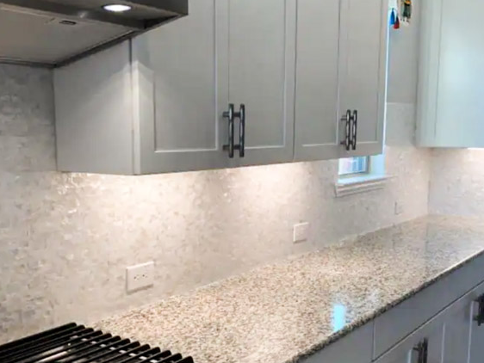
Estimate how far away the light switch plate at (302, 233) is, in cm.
285.7
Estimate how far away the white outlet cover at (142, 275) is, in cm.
203.1
